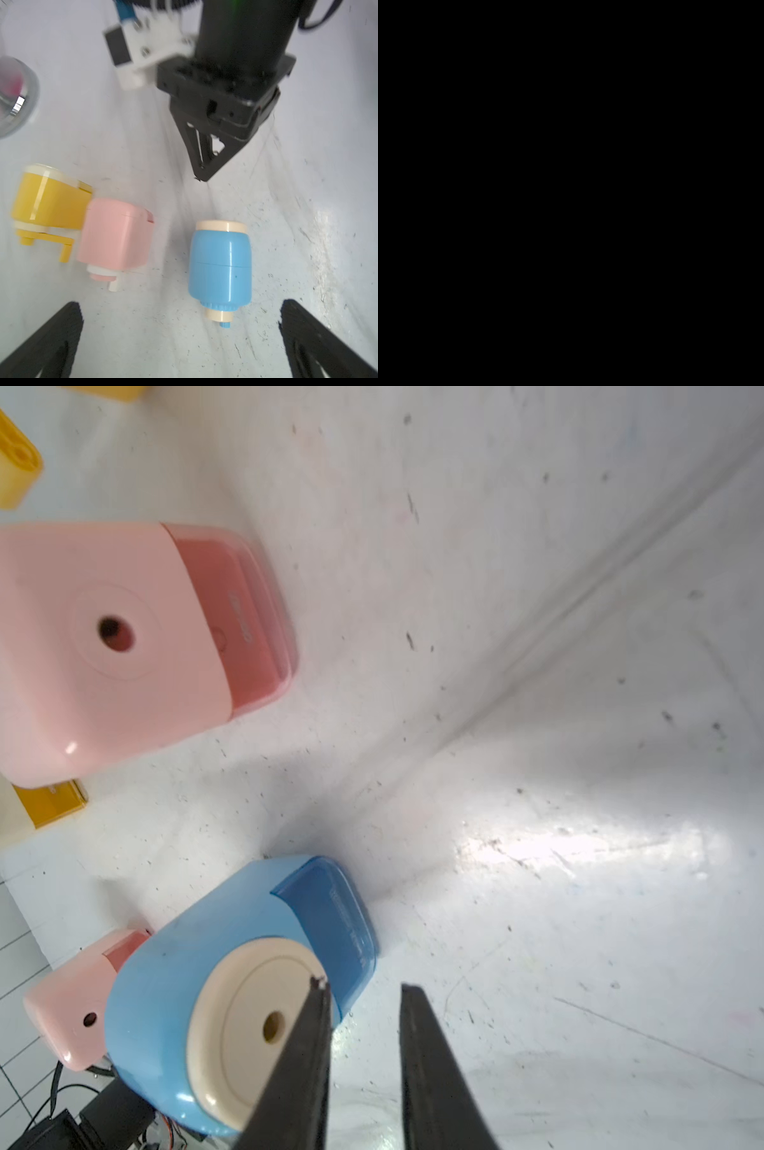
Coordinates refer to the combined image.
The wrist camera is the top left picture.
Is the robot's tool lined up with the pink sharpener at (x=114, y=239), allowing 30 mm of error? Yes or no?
no

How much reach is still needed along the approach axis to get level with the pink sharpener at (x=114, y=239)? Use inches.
Still 3.9 in.

